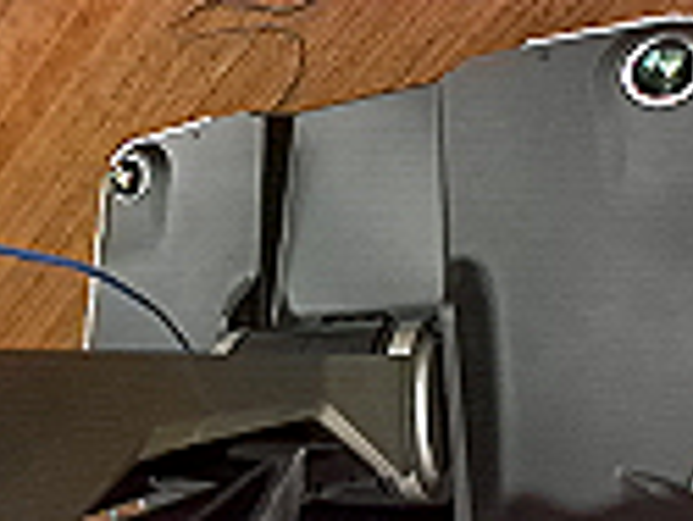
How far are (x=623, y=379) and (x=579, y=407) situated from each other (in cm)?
3.8

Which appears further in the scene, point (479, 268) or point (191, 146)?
point (191, 146)

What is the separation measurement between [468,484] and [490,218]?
0.209 m

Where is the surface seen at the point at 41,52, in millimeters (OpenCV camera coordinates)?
(-558, -383, 962)

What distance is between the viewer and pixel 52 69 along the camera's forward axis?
3.162ft

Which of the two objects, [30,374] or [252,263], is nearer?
[30,374]

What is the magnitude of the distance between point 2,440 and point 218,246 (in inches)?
15.38

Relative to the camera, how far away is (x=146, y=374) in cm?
18.5

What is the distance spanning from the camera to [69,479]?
15.3cm

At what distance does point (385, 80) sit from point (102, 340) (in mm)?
513

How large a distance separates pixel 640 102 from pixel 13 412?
1.393ft

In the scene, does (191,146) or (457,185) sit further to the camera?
(191,146)

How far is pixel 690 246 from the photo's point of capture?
35.6cm

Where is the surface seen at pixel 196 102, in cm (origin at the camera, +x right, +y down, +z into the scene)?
(-25.0, -26.7, 86.5)

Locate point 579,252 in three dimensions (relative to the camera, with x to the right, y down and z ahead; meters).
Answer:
(0.183, -0.007, 0.383)

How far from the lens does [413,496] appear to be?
336 millimetres

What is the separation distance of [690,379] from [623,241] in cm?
11.0

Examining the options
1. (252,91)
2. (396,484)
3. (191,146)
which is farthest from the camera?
(252,91)

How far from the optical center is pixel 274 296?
50.0 cm

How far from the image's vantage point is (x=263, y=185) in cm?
51.9

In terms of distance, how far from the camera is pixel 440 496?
1.150ft

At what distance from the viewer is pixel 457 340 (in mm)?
389

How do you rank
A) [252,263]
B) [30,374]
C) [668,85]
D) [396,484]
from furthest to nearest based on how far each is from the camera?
[252,263], [668,85], [396,484], [30,374]
